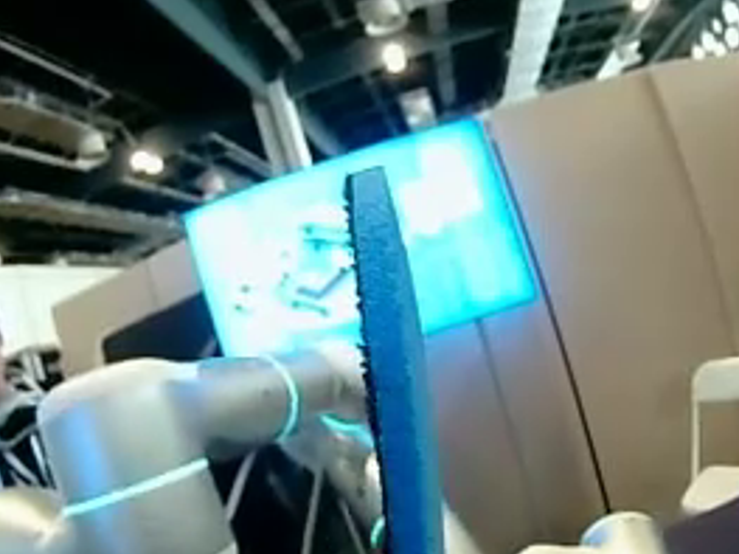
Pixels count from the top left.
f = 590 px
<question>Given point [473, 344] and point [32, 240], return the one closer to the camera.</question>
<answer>point [473, 344]</answer>
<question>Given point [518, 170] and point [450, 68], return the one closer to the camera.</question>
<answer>point [518, 170]</answer>
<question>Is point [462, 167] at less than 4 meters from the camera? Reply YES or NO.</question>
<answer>YES</answer>
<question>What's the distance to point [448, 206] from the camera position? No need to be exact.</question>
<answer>about 1.9 meters</answer>
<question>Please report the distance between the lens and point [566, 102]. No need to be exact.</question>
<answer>about 2.0 meters</answer>
